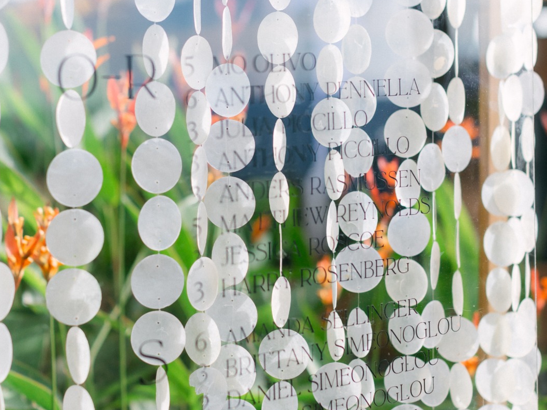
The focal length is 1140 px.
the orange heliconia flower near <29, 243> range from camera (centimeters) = 119
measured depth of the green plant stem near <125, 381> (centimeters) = 125
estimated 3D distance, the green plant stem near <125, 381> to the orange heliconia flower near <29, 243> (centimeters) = 19
